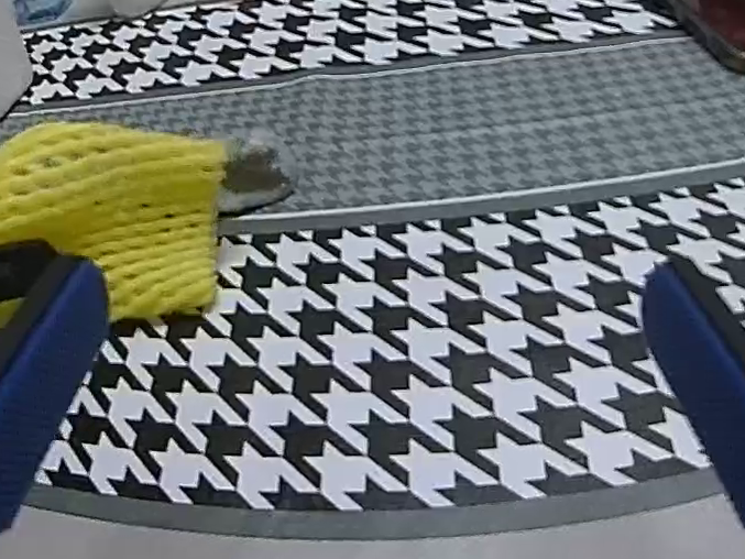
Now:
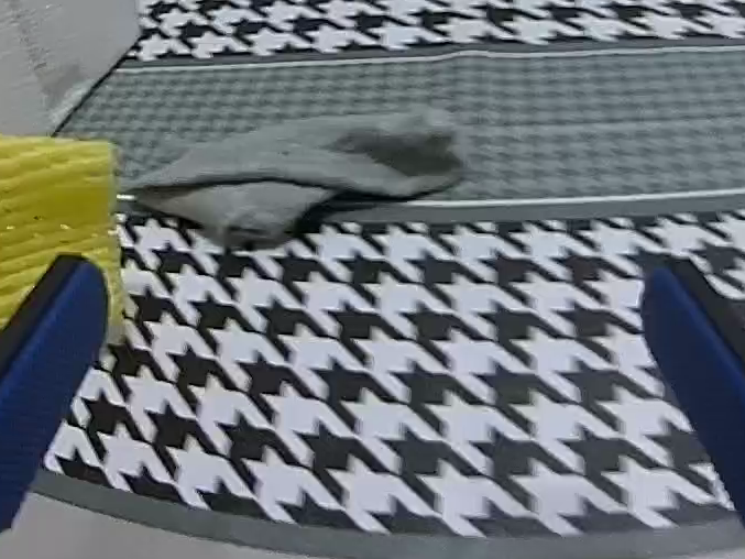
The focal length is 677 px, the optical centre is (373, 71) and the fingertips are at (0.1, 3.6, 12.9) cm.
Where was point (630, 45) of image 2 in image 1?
[470, 58]
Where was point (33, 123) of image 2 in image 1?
out of view
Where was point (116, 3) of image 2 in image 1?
[5, 53]
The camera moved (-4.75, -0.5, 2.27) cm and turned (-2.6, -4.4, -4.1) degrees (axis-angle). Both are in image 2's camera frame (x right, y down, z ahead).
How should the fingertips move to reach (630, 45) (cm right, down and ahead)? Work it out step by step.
In image 1: (470, 58)
Lens distortion: too large to triangulate
Depth ≈ 30.3 cm
Right of the camera ≈ 12.1 cm
Down from the camera ≈ -1.2 cm
Offset = (right, down, depth) - fingertips = (12.1, -1.2, 30.3) - (0.1, 3.6, 12.9) = (12.0, -4.8, 17.4) cm
Between the fingers? no
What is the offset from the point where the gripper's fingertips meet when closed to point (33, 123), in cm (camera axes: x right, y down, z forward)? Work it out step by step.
In image 1: out of view, so can't triangulate
Depth ≈ 28.1 cm
Right of the camera ≈ -15.6 cm
Down from the camera ≈ 2.4 cm
Offset = (right, down, depth) - fingertips = (-15.6, 2.4, 28.1) - (0.1, 3.6, 12.9) = (-15.7, -1.2, 15.2) cm
Between the fingers? no
